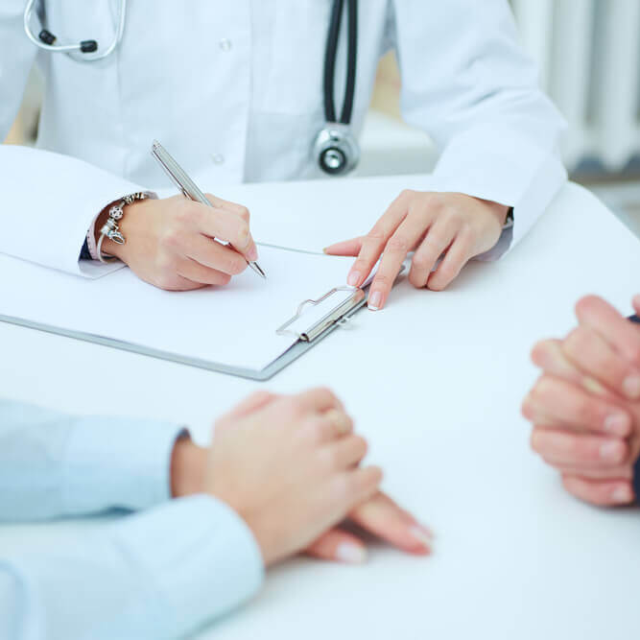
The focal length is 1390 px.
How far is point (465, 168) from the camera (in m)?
1.126
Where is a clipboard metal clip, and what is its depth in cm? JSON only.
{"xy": [328, 317], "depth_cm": 91.1}
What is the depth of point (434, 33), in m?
1.305
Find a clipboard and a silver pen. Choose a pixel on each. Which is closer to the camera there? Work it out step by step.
Clipboard: at (261, 375), depth ≈ 84.8 cm
Silver pen: at (187, 185), depth ≈ 98.5 cm
Depths: 84.8 < 98.5
Closer to the camera: clipboard
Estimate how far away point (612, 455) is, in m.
0.731
